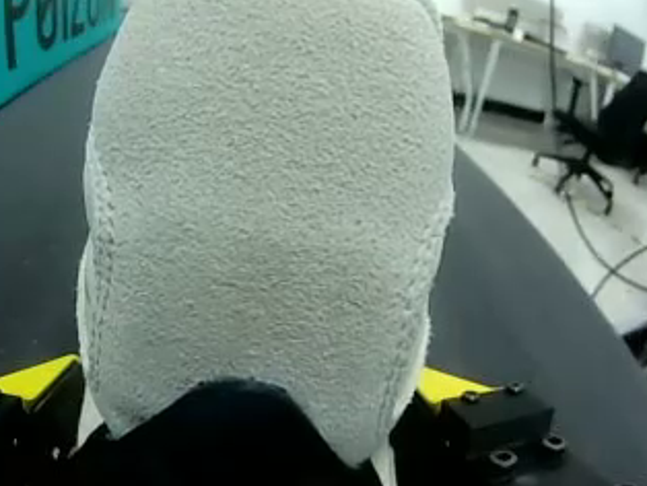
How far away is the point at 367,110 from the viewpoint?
0.212 feet

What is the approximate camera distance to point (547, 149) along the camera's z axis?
3.066 m

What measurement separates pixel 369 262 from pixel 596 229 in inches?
103.07

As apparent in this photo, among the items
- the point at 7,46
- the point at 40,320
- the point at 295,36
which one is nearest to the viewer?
the point at 295,36

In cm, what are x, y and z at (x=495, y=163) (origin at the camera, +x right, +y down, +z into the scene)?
(110.1, -46.9, 256.9)

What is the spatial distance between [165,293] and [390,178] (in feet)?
0.131

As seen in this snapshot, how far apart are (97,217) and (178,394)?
34 millimetres

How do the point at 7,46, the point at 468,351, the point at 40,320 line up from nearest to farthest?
the point at 40,320
the point at 468,351
the point at 7,46

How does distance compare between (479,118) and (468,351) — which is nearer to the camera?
(468,351)

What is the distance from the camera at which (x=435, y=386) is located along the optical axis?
0.325ft

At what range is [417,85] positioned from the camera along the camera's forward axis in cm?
6.6

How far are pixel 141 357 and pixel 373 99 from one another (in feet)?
0.188

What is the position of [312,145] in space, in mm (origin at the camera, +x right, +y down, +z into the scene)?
(-2, -15, 64)

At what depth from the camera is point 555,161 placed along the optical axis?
2892 millimetres

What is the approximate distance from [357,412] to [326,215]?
37mm

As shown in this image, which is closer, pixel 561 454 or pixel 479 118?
pixel 561 454

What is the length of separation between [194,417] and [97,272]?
3.0 centimetres

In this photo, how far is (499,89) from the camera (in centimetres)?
336.9

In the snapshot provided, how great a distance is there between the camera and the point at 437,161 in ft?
0.230

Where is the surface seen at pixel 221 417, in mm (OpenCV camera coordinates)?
(-16, 29, 67)

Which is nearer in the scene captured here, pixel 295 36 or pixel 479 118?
pixel 295 36

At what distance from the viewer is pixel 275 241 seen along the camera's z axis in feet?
0.214

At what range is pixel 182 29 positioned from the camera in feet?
0.193
